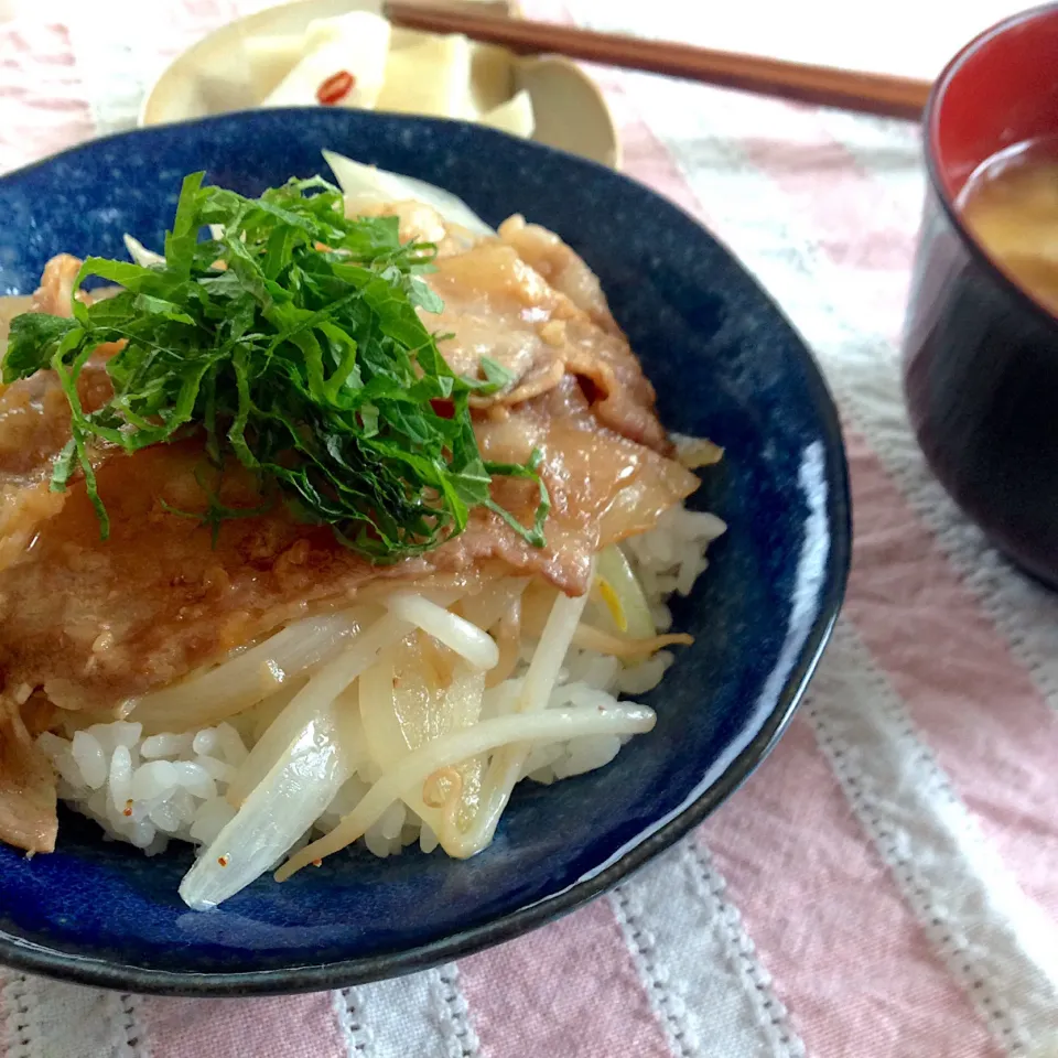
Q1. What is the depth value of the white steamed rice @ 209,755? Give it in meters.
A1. Approximately 0.243 meters.

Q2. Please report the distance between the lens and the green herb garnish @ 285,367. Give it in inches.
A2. 9.1 inches, roughly.

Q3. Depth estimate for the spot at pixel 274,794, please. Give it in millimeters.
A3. Close to 233 millimeters.

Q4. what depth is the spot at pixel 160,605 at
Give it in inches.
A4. 9.2 inches.

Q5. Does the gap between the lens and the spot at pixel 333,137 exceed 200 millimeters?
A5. Yes.

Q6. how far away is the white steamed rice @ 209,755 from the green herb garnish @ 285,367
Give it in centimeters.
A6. It's about 6.2 centimeters.

